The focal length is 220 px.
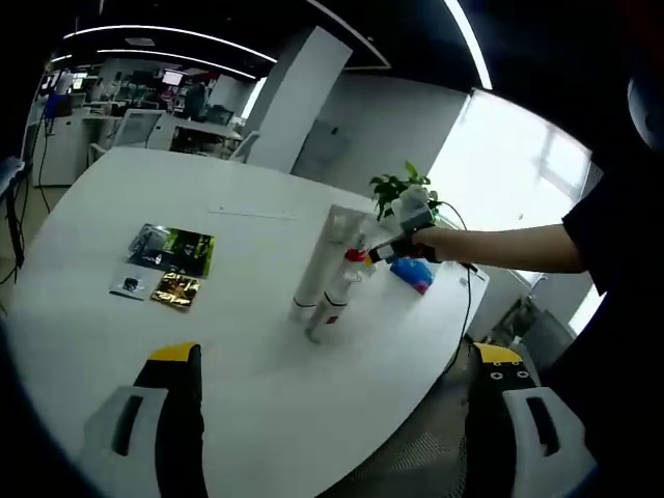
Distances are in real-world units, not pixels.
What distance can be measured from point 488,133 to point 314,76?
2.339m

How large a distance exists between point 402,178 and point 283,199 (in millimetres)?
2237

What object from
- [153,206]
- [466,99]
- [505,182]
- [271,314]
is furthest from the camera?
[466,99]

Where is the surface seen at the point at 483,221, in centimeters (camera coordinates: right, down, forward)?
(161.8, -30.1, 200.3)

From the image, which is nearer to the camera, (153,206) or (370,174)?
(153,206)

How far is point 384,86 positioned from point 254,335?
3.727m

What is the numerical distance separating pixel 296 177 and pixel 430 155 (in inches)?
77.17

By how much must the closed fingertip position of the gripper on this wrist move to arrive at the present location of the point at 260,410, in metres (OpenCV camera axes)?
(-0.079, 0.124, 0.056)

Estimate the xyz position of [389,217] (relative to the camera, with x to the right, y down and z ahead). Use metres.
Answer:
(0.267, -0.159, 1.074)

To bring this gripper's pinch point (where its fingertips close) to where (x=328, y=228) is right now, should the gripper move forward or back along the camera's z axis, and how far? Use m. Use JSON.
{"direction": "forward", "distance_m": 0.135}

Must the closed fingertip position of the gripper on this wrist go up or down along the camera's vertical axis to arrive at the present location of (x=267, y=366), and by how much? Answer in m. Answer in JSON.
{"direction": "down", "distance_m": 0.095}

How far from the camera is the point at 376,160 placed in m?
2.876

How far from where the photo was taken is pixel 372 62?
265.6 cm

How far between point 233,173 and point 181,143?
129.41 inches

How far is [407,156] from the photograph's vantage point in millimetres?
2568

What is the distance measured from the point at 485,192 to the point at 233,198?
7.983ft

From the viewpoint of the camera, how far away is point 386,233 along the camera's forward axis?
3.338ft

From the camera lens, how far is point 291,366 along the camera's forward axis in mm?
250

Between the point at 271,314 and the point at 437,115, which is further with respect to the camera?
the point at 437,115

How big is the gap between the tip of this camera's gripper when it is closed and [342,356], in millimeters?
210

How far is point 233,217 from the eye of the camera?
509 millimetres

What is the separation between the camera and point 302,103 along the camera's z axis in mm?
2492

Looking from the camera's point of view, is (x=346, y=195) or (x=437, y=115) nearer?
(x=346, y=195)

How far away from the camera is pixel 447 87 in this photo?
6.814 feet

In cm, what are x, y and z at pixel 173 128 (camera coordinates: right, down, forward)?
(-159.3, -118.3, 146.0)

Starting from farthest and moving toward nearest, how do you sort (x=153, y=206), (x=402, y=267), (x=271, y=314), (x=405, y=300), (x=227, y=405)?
(x=402, y=267) → (x=405, y=300) → (x=153, y=206) → (x=271, y=314) → (x=227, y=405)

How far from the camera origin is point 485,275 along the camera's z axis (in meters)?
1.468
